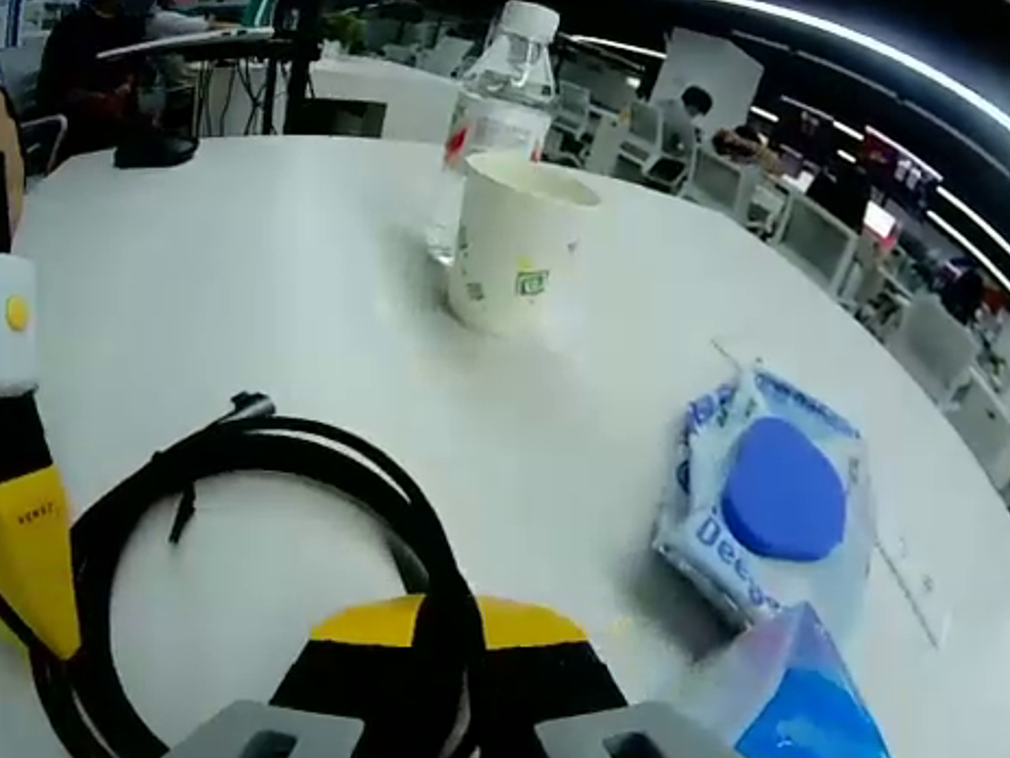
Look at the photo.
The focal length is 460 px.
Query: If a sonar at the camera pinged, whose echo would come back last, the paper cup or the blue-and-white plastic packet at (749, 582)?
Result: The paper cup
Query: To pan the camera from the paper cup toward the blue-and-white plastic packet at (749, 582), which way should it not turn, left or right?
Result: Left
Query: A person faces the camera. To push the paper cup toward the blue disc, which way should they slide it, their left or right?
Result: Left
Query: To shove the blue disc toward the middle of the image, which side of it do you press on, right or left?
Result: Right
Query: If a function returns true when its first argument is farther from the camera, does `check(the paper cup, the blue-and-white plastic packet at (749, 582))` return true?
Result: Yes
